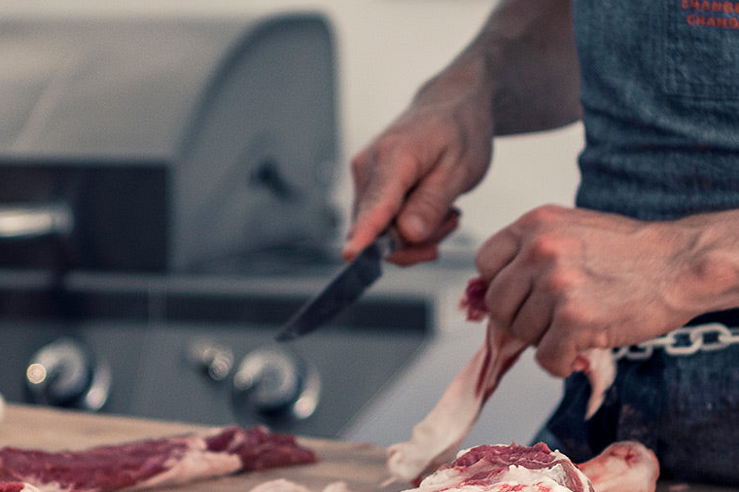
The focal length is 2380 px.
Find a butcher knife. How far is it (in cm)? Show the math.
Location: (340, 288)
Endpoints: (279, 341), (397, 237)
Size in pixels = √((397 − 279)² + (341 − 237)²) = 157 px
Physical size ≈ 11.7 cm
Distance = focal length × physical size ÷ size in pixels = 2380 × 11.7 ÷ 157 = 177.4 cm
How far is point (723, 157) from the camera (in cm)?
168.1
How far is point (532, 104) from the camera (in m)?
1.963
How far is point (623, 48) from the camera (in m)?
1.722
